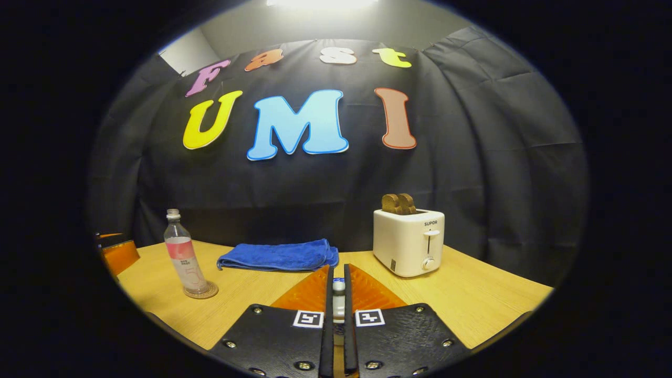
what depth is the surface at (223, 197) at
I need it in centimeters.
51.0cm

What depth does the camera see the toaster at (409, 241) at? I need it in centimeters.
31.1cm

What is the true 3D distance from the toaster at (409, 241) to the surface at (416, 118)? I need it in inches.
22.7in

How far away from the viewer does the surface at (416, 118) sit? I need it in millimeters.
587mm

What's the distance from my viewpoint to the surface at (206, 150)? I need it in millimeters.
491mm

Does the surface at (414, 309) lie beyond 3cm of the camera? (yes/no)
yes

